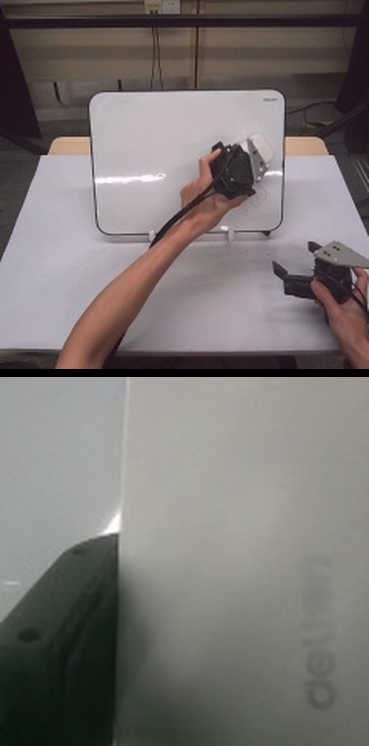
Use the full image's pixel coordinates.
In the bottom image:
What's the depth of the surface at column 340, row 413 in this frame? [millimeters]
97 mm.
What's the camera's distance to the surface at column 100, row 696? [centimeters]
8.4 cm.
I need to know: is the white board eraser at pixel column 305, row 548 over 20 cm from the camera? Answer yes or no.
No.
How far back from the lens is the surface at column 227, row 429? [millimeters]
96 mm.
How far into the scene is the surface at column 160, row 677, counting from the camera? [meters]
0.089 m.
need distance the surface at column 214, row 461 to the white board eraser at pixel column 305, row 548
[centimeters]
2.1 cm.
